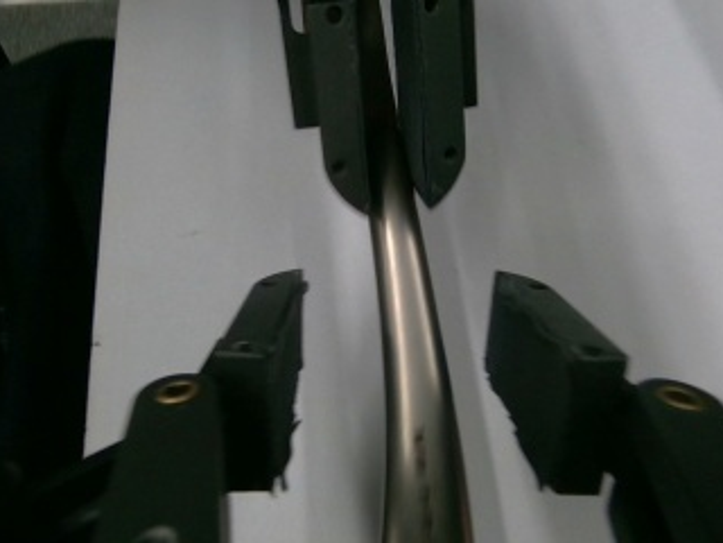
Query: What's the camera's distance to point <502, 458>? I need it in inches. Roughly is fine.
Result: 6 in
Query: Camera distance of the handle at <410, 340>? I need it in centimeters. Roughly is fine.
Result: 8 cm
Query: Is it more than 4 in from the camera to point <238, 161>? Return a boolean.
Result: true
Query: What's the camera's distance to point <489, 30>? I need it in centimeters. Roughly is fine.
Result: 19 cm
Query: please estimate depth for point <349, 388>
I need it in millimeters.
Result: 146 mm
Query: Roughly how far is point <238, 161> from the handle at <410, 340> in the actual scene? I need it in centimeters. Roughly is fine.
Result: 11 cm
